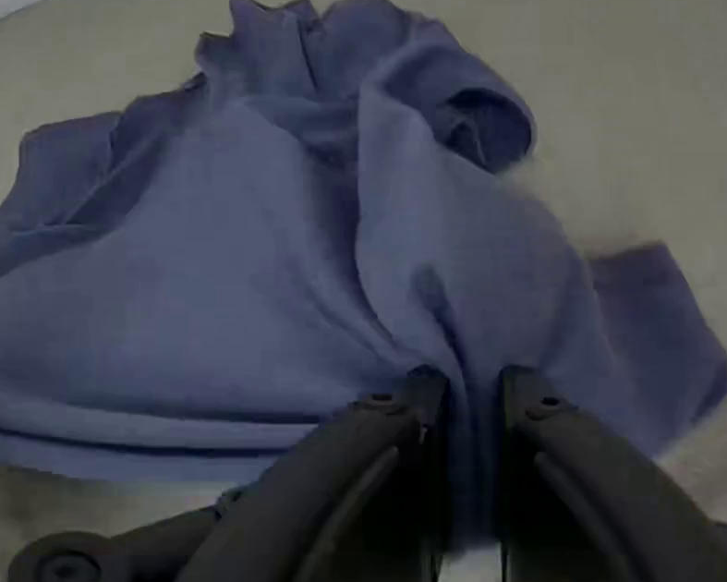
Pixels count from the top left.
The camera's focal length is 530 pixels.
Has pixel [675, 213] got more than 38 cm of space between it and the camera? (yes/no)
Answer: no
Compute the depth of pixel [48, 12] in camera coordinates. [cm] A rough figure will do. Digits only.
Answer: 84
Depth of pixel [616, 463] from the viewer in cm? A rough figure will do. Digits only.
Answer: 7
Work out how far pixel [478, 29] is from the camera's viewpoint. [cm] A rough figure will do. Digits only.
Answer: 32
